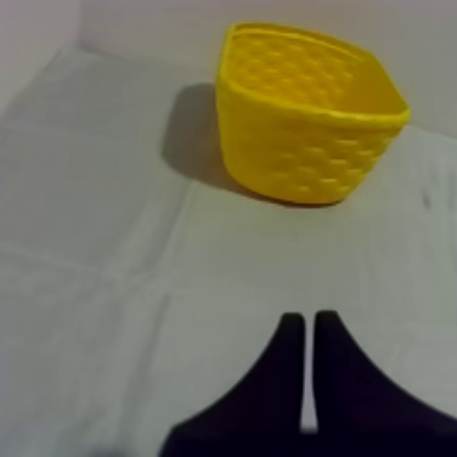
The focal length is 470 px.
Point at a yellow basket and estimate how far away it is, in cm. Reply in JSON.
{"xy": [309, 116], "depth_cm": 38.9}
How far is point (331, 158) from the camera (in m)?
0.429
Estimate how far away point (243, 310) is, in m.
0.357
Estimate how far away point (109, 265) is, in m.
0.356
